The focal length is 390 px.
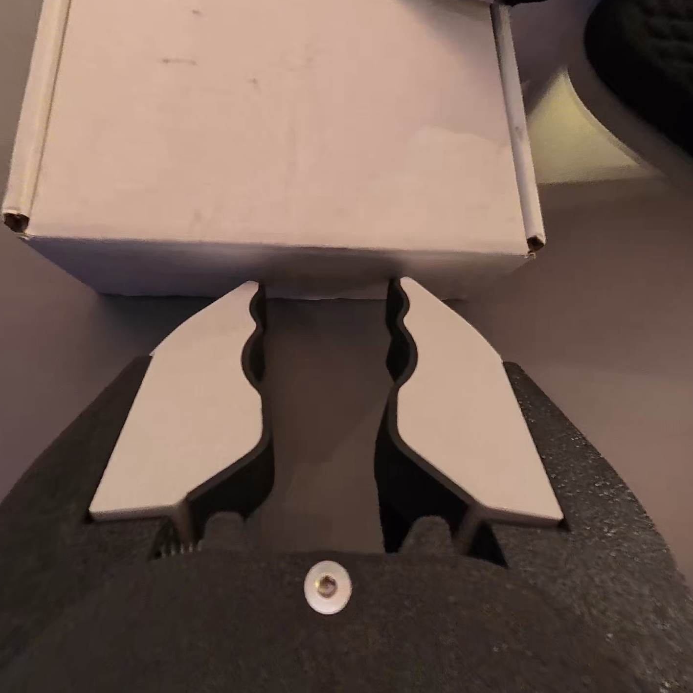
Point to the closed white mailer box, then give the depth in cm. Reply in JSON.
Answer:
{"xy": [271, 117], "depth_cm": 11.6}

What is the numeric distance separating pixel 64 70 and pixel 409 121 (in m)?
0.11

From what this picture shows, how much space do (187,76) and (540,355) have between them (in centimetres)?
17.3

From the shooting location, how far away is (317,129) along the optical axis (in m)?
0.12

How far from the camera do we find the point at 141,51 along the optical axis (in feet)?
0.36

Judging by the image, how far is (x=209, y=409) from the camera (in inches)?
3.12

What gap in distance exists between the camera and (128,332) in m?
0.15

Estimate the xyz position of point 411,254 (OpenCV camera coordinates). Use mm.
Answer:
(19, -30, 120)

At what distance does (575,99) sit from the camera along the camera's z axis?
0.21m

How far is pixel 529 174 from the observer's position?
0.13 m

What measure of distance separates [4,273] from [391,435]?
161 millimetres

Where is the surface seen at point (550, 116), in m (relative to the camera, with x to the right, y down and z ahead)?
(0.109, -0.126, 0.205)

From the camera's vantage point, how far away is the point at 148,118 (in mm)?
108

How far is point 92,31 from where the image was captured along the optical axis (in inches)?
4.30

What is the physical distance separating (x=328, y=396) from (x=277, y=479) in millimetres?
35
